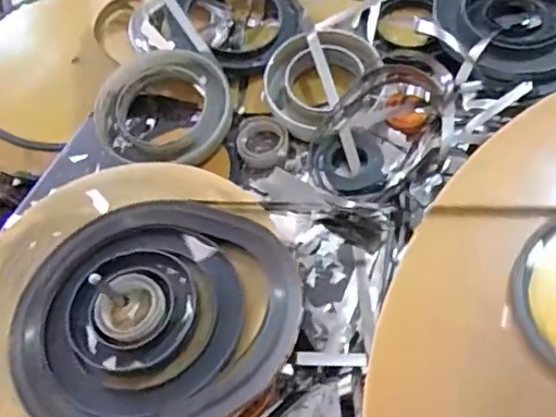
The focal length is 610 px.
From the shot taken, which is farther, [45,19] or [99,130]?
[45,19]

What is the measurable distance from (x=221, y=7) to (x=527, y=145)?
0.42 meters

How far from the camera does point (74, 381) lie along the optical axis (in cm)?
52.7

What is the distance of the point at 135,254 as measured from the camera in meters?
0.57

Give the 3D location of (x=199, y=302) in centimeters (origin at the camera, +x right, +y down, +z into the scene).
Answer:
(-6.6, 8.1, 54.2)

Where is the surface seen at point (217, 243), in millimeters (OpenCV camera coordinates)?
(-55, 33, 579)

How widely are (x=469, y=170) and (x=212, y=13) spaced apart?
392mm

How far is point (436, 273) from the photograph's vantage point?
515 millimetres

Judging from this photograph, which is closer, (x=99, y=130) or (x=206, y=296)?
(x=206, y=296)

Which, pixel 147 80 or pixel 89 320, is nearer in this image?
pixel 89 320

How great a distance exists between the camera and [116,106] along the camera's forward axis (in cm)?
70.3

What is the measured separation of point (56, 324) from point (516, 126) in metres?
0.47

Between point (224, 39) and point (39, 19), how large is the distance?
1.048ft

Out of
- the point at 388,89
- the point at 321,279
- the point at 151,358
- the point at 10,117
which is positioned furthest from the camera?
the point at 10,117

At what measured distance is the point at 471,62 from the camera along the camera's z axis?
2.178 feet

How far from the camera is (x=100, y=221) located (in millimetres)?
592

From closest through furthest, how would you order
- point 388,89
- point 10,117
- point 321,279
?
1. point 321,279
2. point 388,89
3. point 10,117

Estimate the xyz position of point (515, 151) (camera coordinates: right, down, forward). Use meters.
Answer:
(0.240, -0.058, 0.593)

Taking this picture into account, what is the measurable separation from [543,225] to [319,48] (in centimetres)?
32.6

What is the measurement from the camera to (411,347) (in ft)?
1.60

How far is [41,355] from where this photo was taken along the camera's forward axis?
1.752 feet

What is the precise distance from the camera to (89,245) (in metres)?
0.58

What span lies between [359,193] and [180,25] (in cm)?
29.2
